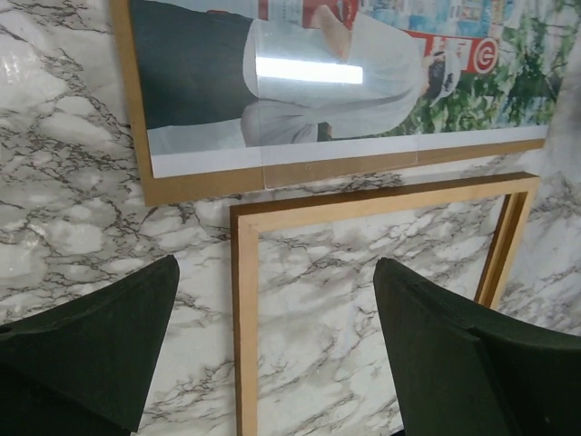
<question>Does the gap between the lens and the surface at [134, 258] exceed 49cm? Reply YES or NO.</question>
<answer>NO</answer>
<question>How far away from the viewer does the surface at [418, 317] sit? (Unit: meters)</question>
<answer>approx. 0.099m</answer>
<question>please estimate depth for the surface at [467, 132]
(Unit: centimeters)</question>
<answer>approx. 32.4cm</answer>
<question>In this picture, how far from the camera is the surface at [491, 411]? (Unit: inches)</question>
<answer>approx. 2.6in</answer>
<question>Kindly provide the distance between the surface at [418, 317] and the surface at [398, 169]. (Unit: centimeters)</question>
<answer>approx. 22.5cm</answer>
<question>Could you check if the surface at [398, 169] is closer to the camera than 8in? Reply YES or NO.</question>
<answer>NO</answer>
